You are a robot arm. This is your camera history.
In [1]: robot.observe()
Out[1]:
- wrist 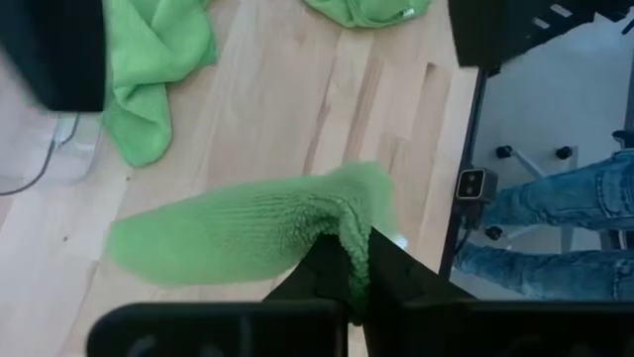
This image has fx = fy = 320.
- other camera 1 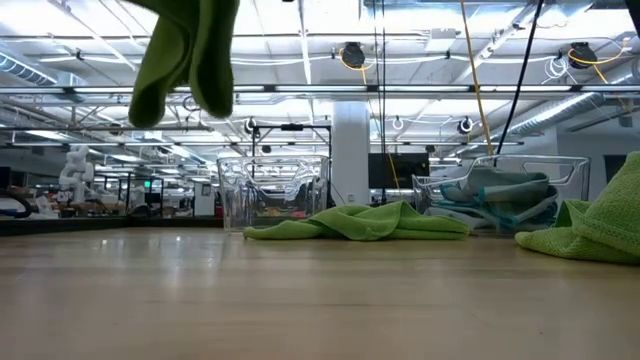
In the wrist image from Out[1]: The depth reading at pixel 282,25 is 42 cm.
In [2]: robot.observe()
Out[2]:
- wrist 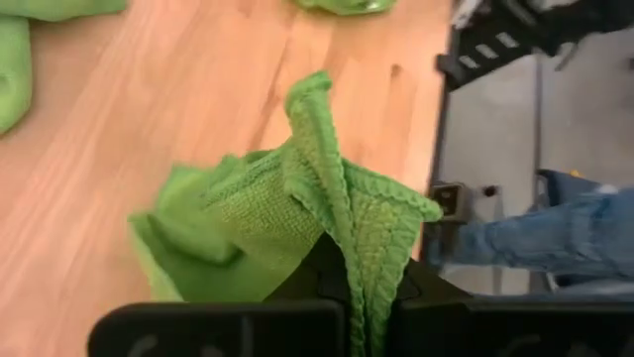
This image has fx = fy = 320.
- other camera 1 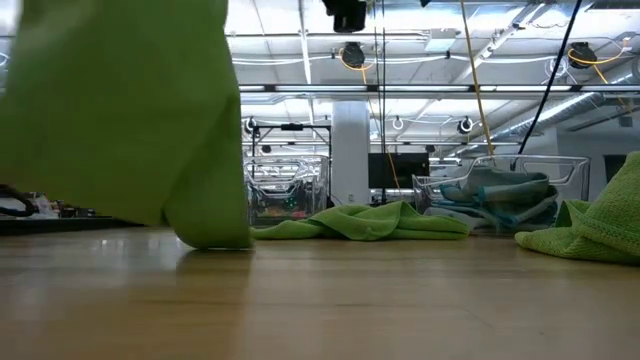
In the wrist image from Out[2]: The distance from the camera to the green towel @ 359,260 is 7 cm.
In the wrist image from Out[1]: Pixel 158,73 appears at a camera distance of 33 cm.
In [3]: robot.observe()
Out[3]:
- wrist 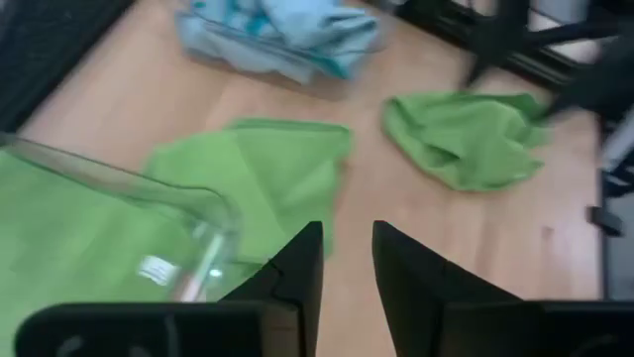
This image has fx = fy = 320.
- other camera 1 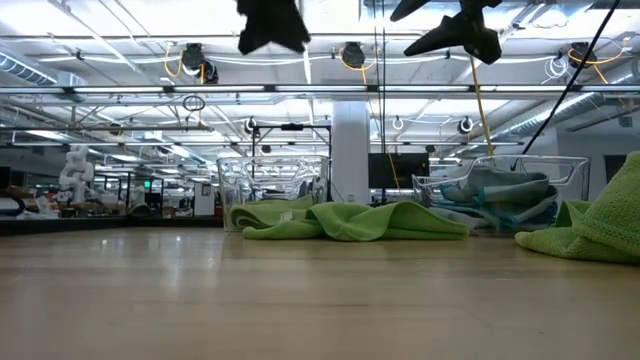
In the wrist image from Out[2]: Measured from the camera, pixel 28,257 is 22 cm away.
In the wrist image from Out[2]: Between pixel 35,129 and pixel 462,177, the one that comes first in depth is pixel 35,129.
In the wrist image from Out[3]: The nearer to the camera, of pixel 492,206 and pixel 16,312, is pixel 16,312.
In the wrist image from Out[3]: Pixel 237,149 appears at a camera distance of 34 cm.
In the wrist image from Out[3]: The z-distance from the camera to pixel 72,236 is 28 cm.
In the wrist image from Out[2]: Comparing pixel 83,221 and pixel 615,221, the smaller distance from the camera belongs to pixel 83,221.
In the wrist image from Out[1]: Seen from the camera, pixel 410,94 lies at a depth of 47 cm.
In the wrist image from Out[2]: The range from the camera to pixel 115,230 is 24 cm.
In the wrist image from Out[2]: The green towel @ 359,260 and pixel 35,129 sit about 27 cm from each other.
